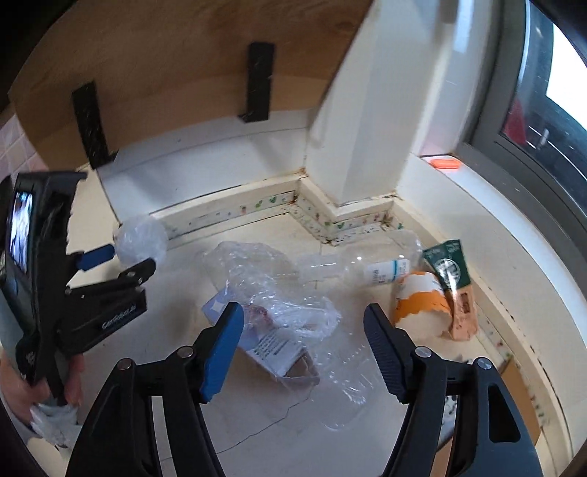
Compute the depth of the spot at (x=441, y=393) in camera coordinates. 50 millimeters
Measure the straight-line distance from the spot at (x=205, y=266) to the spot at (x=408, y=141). 294 millimeters
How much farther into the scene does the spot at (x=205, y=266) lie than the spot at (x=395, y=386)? 183 millimeters
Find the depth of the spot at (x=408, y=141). 240 millimeters
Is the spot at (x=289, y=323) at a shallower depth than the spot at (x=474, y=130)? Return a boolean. true
